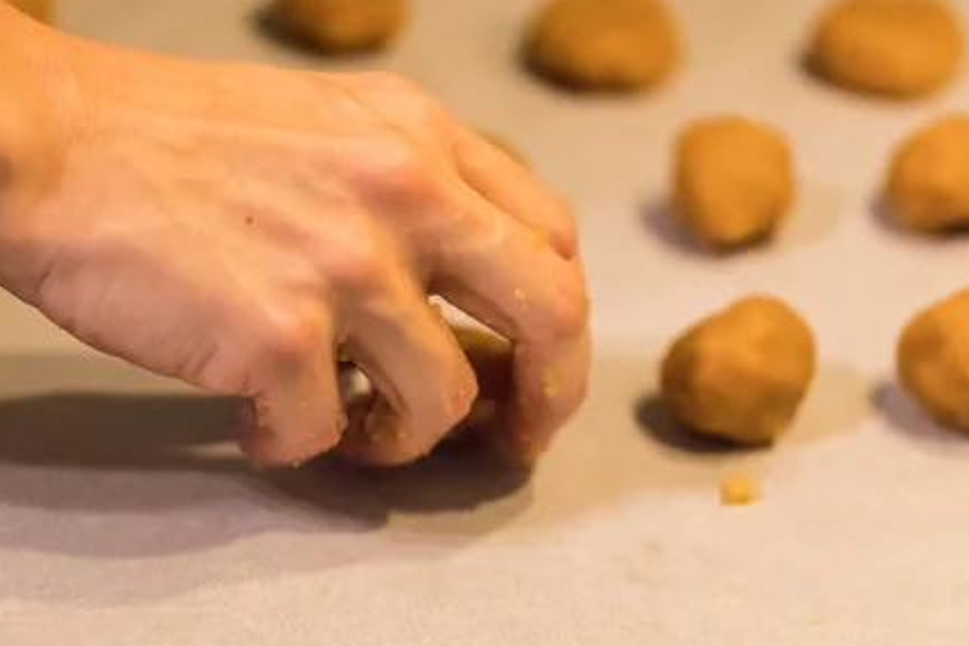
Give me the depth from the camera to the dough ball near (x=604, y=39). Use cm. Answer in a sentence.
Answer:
The dough ball near (x=604, y=39) sits 67.6 cm from the camera.
